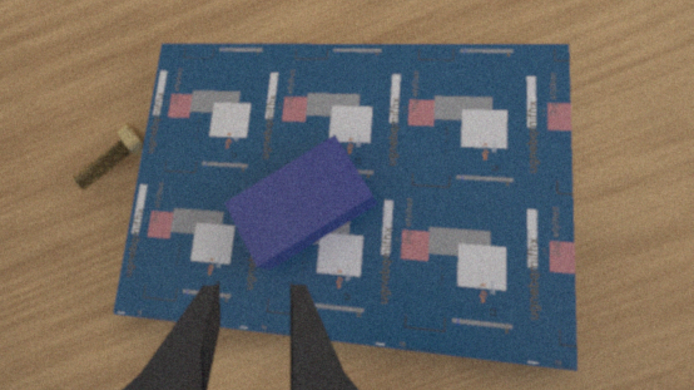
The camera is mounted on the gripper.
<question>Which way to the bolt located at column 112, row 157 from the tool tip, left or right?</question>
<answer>left</answer>
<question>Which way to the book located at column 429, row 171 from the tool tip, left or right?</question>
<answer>right</answer>
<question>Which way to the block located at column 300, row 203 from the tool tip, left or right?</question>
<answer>right</answer>
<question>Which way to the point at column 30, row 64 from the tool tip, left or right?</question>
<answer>left</answer>
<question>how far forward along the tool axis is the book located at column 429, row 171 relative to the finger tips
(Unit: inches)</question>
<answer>4.8 in</answer>
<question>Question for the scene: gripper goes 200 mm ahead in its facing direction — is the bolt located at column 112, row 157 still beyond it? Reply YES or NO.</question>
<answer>NO</answer>
